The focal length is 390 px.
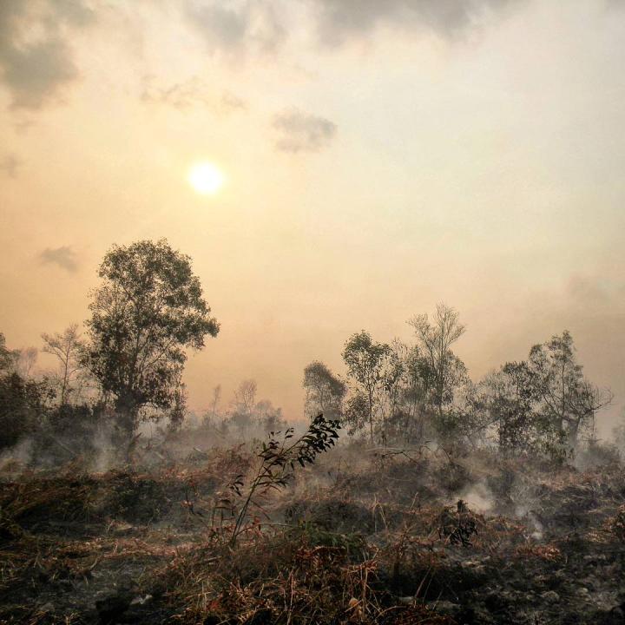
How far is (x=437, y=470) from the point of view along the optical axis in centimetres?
1534

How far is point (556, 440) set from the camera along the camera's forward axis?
22.0 metres

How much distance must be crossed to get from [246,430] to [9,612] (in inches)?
1802

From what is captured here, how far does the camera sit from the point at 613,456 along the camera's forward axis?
31.1 metres

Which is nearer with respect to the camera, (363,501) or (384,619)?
(384,619)

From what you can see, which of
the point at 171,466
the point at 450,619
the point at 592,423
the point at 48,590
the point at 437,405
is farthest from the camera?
the point at 592,423

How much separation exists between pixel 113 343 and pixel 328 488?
14471 millimetres

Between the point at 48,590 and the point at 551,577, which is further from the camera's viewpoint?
the point at 551,577

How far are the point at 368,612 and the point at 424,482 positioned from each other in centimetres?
1176

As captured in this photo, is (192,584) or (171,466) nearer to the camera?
(192,584)

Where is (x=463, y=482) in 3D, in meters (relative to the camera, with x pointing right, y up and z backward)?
(5.45, -6.14, -14.23)

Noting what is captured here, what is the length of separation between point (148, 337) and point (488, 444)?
23.5m

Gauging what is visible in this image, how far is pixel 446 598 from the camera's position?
527 cm

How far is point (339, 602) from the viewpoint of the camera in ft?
11.8

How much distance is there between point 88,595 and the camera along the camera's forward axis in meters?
4.87

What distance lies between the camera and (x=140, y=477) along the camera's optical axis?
11281 millimetres

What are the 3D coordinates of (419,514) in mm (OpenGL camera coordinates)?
(2671, -5029, -9797)

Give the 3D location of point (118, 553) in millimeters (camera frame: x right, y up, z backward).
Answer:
(-3150, -3911, -6383)

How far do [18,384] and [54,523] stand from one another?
34.7 ft

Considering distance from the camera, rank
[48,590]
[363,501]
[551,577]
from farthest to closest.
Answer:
[363,501], [551,577], [48,590]

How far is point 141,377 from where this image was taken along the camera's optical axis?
2056 cm

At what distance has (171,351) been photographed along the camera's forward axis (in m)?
21.7

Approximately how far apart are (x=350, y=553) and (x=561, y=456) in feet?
61.1
